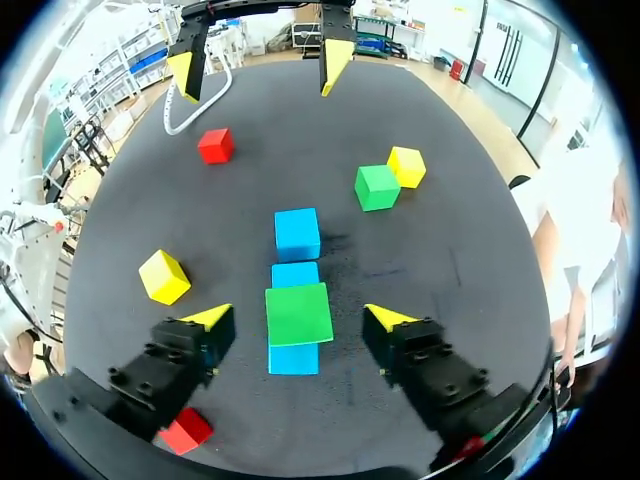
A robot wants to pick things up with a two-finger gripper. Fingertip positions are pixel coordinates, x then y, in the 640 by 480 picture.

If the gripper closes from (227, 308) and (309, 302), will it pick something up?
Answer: No

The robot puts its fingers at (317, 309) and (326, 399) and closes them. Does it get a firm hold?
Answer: No

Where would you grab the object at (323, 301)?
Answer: [[258, 322], [344, 312]]

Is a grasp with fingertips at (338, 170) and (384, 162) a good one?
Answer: No

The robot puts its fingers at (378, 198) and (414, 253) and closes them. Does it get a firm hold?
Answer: No

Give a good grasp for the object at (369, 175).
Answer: [[331, 183], [414, 202]]

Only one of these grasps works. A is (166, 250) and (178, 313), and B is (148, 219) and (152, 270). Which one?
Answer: A

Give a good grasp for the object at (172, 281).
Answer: [[153, 309], [188, 251]]

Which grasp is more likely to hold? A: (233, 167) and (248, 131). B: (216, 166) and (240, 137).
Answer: B

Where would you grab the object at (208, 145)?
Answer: [[192, 169], [245, 134]]

